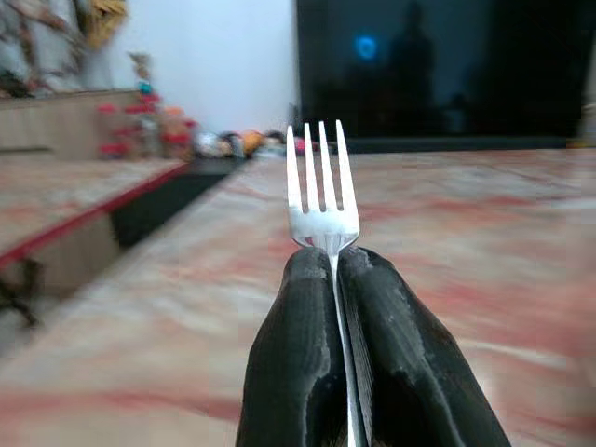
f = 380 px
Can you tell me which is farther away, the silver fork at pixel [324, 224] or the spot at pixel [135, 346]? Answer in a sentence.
It would be the spot at pixel [135, 346].
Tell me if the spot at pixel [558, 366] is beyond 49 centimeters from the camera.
Nope.
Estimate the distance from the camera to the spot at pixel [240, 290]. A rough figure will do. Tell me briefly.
Somewhere near 37 centimeters.
